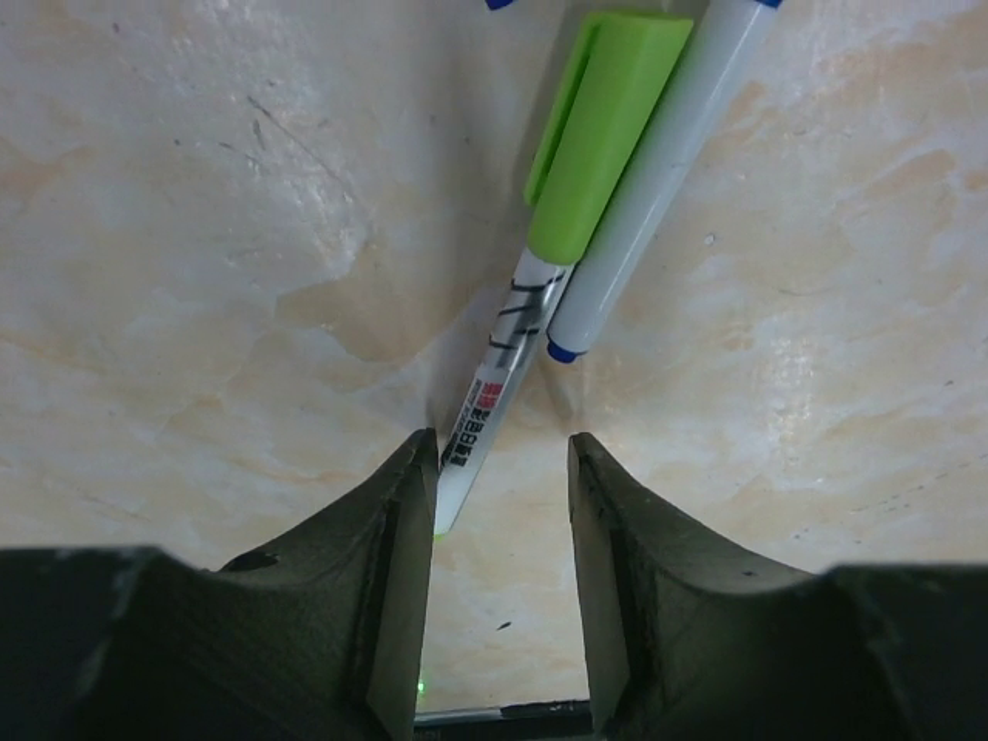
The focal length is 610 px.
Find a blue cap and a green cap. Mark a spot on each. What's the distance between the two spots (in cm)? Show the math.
Blue cap: pixel (564, 355), depth ≈ 12.6 cm
Green cap: pixel (622, 60), depth ≈ 8.6 cm
Gap across the image ≈ 4.1 cm
Depth gap = 12.6 − 8.6 = 4.0 cm
Distance = √(gap across the image² + depth gap²) = √(4.1² + 4.0²) = 5.7 cm
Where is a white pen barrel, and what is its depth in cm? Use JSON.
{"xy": [732, 30], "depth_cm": 8.4}
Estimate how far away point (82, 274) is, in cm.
12.2
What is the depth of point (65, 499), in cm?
17.6
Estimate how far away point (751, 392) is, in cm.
14.6
